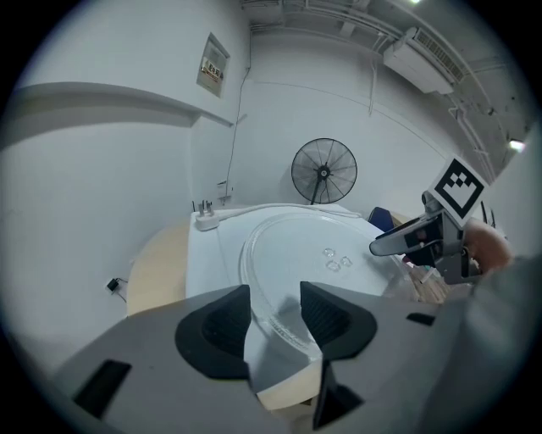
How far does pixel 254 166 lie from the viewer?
171.6cm

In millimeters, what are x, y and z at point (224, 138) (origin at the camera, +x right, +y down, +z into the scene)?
(-607, -1041, 1410)

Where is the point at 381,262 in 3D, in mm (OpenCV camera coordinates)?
(194, 75, 180)

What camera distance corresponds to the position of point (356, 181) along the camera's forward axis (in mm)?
1648

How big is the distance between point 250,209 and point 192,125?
1.322 metres

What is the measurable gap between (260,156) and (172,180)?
1.146 m

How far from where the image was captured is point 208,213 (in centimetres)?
19.3

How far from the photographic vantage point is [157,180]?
78.0cm

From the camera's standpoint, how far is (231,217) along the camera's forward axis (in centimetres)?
23.0

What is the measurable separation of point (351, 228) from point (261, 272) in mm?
188

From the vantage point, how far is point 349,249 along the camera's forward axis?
0.164 m

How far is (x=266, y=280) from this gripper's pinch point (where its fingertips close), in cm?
3.5

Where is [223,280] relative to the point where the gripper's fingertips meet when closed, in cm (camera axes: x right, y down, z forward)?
(-5.9, 1.0, 1.3)

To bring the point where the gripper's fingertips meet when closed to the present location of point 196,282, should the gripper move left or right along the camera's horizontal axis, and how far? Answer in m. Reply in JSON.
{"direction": "left", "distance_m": 0.087}

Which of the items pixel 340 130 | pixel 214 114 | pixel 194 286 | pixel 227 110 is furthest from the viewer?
pixel 340 130

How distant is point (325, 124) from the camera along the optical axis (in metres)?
1.371

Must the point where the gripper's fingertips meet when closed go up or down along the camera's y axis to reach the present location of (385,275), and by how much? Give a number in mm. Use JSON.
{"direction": "down", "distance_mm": 35}

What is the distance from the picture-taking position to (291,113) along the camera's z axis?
1.363 metres

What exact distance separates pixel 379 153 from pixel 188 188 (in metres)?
2.551

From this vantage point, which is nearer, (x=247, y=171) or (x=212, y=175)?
(x=212, y=175)

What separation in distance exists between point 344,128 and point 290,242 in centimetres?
197.4

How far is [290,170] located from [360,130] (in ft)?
3.773

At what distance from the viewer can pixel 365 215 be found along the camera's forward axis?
185.4cm

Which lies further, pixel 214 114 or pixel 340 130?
pixel 340 130

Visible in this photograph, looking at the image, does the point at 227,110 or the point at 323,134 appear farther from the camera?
the point at 323,134

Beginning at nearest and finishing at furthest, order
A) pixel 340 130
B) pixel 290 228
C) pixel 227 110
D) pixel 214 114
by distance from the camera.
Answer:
pixel 290 228
pixel 214 114
pixel 227 110
pixel 340 130

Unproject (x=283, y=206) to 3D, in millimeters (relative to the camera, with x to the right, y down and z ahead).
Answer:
(27, -34, 316)
